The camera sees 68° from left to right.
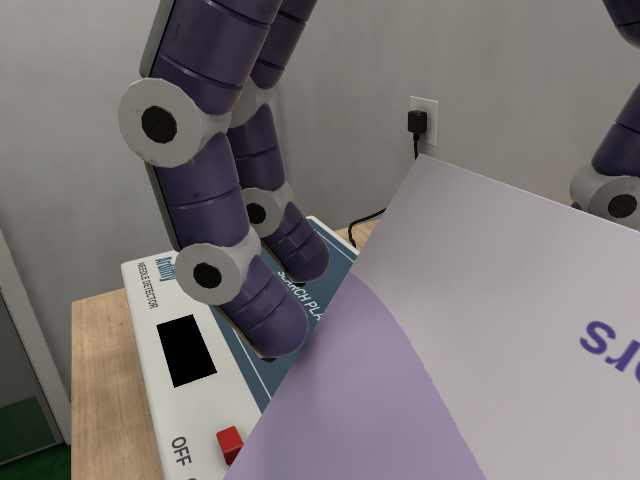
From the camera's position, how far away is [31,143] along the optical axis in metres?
1.294

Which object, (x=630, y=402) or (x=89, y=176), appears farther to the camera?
(x=89, y=176)

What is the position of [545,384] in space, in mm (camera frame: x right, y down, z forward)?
(55, 35, 116)

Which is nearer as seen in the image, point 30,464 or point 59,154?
point 59,154

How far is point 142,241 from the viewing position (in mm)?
1527

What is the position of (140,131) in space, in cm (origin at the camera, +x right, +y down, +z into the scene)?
(-5.6, -3.4, 14.9)

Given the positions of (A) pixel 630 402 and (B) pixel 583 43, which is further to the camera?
(B) pixel 583 43

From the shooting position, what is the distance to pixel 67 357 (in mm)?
1561

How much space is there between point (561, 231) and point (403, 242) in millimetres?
57

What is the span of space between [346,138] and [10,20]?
886 millimetres

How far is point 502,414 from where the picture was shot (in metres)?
0.121

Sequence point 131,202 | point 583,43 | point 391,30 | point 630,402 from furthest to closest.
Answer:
point 131,202
point 391,30
point 583,43
point 630,402

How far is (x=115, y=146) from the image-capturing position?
1388mm

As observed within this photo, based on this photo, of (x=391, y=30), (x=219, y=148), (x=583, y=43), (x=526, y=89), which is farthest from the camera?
(x=391, y=30)

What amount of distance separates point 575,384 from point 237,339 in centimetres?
40.6

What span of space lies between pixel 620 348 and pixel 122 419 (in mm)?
490

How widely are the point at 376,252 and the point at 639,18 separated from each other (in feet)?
0.407

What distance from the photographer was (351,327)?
176mm

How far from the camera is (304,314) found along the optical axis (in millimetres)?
187

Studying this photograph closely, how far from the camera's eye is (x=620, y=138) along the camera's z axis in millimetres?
189

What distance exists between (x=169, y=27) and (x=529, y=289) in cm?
12.4

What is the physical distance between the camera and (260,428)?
0.195 m

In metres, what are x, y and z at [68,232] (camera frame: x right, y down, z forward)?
(-0.755, -0.023, 1.419)
